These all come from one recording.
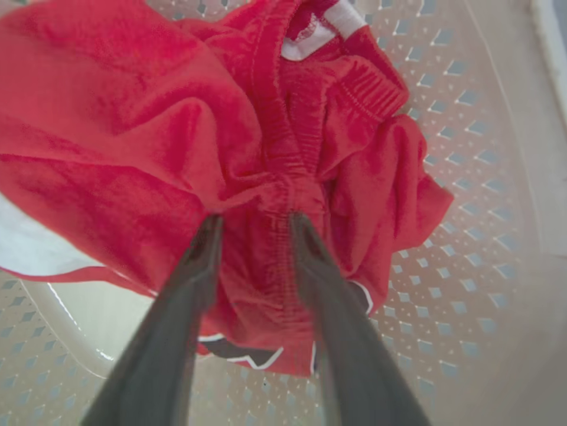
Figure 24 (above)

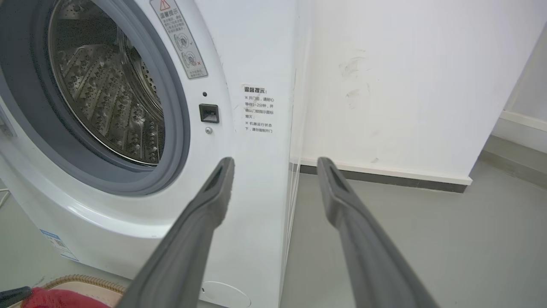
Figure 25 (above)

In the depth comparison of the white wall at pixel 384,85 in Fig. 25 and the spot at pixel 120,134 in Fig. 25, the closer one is the spot at pixel 120,134 in Fig. 25.
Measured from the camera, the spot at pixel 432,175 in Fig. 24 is 16.5 cm away.
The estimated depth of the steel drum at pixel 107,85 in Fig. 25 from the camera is 59.8 cm.
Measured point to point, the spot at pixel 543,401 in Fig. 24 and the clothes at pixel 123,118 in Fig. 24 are 18.8 cm apart.
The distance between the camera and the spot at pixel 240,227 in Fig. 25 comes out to 31.0 cm.
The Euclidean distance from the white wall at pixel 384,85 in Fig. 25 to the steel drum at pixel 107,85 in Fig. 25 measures 87.5 cm.
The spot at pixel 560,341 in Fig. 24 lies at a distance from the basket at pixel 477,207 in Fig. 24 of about 6.2 cm.
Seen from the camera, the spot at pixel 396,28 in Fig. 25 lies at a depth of 63.7 cm.
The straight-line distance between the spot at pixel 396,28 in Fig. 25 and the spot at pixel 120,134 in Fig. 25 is 87.5 cm.
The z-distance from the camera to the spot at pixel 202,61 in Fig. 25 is 22.1 cm.
